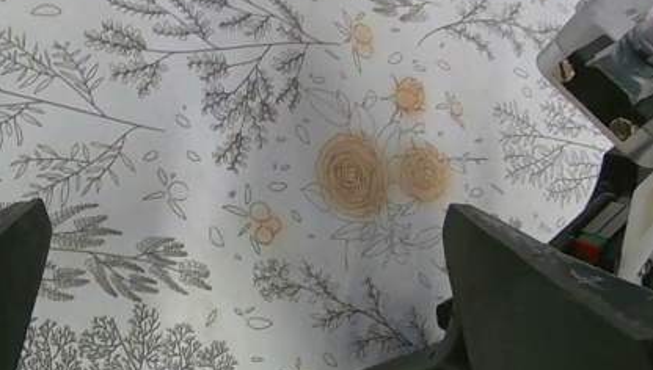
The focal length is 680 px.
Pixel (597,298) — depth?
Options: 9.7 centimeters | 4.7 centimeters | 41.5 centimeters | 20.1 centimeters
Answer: 9.7 centimeters
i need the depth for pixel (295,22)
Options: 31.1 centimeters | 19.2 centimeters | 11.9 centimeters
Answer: 31.1 centimeters
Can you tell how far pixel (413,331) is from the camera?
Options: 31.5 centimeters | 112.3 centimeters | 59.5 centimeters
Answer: 31.5 centimeters
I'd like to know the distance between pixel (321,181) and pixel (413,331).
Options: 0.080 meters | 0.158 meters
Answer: 0.080 meters
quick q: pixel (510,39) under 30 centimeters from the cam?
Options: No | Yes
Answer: No
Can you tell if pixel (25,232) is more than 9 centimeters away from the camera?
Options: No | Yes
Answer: Yes
